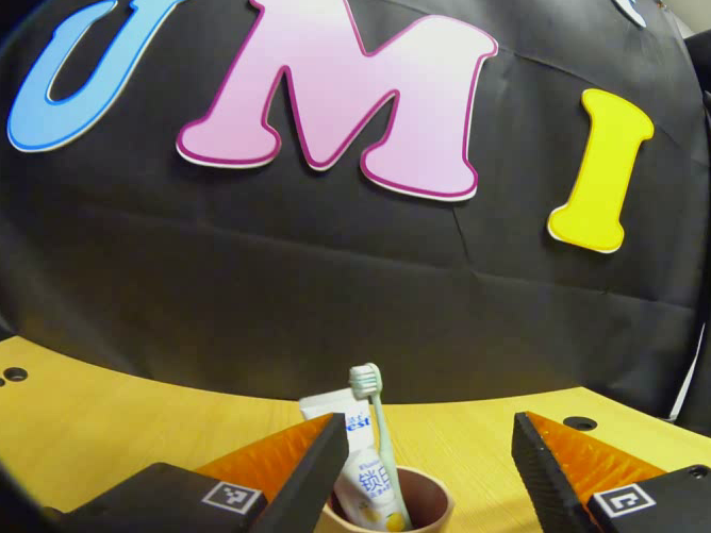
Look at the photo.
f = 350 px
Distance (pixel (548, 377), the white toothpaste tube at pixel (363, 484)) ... 0.471 meters.
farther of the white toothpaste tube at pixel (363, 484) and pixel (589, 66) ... Pixel (589, 66).
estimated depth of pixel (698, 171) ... 0.435 meters.
